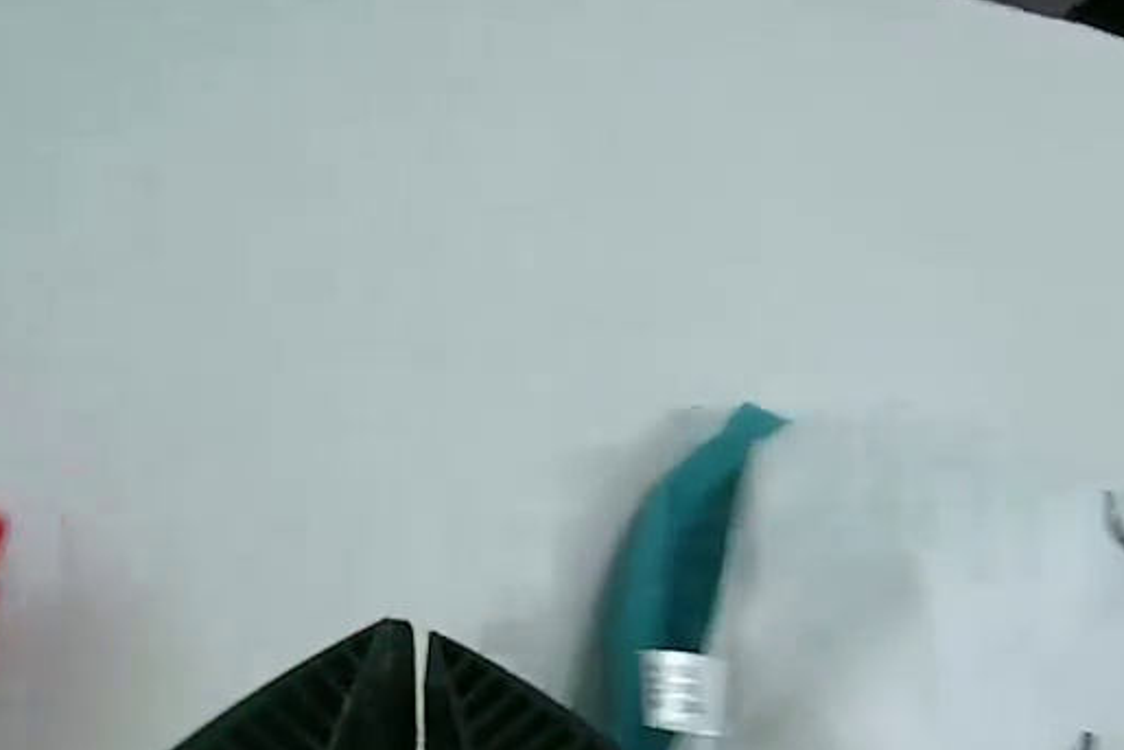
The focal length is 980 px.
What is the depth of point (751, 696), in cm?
17.8
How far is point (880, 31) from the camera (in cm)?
35.4
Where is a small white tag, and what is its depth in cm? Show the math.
Location: (681, 683)
Opposite edges: (676, 731), (683, 653)
Size in pixels = sqrt((683 - 676)**2 + (731 - 653)**2) = 78 px
True size ~ 1.4 cm
Distance = focal length * true size / size in pixels = 980 * 1.4 / 78 = 17.6 cm
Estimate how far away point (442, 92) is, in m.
0.289
